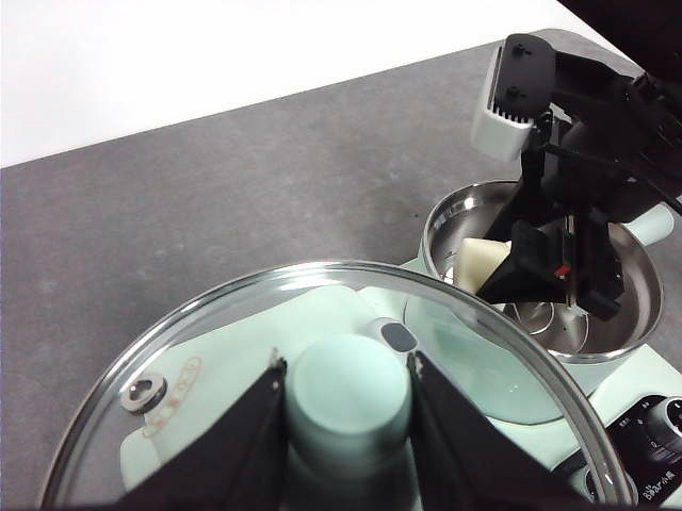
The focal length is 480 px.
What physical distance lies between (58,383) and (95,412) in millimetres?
262

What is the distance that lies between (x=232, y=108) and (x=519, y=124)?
19.96 inches

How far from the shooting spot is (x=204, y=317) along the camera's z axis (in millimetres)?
201

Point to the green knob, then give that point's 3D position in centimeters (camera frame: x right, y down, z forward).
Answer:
[350,394], at (0.0, 3.0, 10.5)

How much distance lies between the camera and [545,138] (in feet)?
0.852

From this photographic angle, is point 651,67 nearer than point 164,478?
No

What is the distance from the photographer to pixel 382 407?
0.104m

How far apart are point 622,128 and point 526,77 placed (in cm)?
5.4

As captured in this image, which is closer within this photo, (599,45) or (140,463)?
(140,463)

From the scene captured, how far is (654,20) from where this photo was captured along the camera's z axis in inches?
7.89

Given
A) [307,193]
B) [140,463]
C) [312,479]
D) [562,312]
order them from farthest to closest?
[307,193] > [562,312] > [140,463] > [312,479]

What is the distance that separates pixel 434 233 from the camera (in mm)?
347

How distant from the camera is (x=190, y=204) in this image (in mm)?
536

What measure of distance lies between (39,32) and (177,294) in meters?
0.303

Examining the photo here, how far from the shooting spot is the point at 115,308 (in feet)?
1.436

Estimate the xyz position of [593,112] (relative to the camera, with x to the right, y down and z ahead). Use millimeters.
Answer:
(123, -73, 246)

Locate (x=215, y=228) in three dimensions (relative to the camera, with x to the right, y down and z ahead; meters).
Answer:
(-0.141, -0.029, 0.514)

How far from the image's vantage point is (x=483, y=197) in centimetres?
37.1
